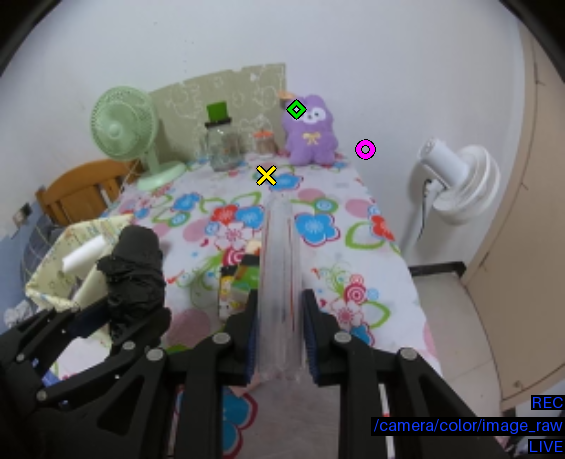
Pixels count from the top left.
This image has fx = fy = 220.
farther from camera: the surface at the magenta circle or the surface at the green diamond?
the surface at the magenta circle
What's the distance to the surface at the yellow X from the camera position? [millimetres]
510 mm
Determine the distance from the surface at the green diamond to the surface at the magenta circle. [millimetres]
278 mm
